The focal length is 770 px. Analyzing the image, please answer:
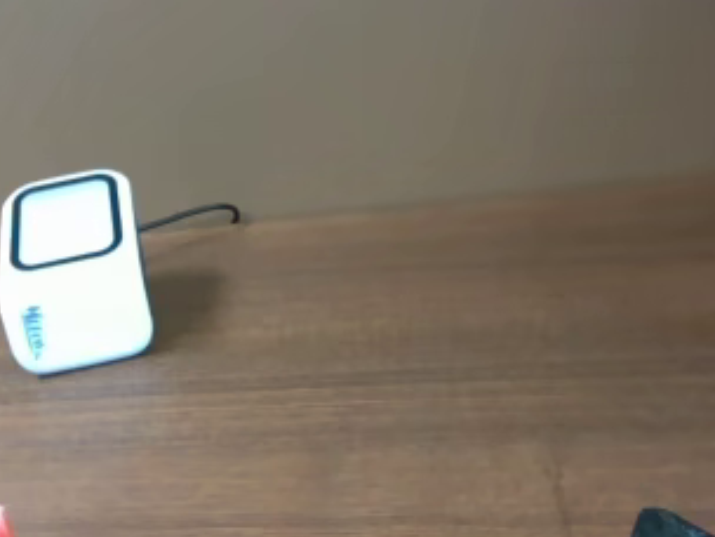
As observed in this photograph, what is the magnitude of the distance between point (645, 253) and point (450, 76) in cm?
18.6

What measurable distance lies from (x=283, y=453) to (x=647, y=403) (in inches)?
7.02

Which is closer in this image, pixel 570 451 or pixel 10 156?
pixel 570 451

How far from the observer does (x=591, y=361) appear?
424 mm

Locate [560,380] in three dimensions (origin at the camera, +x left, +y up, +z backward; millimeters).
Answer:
(-103, -58, -412)

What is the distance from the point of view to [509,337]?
44.9 centimetres

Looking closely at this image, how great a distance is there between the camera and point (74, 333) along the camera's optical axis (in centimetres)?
44.7

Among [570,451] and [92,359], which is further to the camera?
[92,359]

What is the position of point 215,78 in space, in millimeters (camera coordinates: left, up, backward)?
(110, 145, -575)

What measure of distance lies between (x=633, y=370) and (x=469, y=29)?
0.277m

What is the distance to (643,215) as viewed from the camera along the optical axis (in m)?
0.569

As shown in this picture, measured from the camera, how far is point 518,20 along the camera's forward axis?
0.563m

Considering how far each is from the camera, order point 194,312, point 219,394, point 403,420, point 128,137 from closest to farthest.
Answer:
1. point 403,420
2. point 219,394
3. point 194,312
4. point 128,137

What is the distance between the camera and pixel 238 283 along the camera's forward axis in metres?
0.538

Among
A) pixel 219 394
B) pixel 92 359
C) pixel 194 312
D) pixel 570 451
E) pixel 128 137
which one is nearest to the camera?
pixel 570 451

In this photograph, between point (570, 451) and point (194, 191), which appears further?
point (194, 191)

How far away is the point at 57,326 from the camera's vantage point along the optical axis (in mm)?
442

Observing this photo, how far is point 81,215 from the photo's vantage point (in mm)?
479

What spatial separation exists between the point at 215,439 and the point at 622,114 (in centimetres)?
39.6

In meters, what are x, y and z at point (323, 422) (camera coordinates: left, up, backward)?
(0.019, -0.080, -0.397)

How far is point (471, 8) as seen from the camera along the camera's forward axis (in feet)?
1.830

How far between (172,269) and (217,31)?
0.181m

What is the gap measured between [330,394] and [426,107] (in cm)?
26.6
